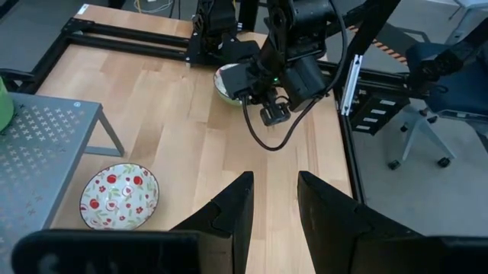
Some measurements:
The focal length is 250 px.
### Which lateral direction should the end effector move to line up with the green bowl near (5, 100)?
Left

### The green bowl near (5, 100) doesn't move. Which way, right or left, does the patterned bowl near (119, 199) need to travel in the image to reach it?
Left

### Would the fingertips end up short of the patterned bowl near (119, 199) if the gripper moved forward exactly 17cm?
Yes

